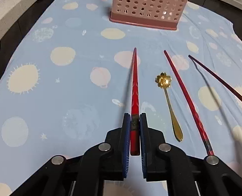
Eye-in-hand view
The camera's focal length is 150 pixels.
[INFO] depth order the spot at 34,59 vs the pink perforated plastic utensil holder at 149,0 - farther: the pink perforated plastic utensil holder at 149,0
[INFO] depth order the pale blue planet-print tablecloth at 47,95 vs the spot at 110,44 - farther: the spot at 110,44
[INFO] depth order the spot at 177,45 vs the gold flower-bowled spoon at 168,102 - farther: the spot at 177,45
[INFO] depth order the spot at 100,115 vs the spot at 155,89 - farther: the spot at 155,89
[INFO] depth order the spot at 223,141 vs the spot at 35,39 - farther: the spot at 35,39
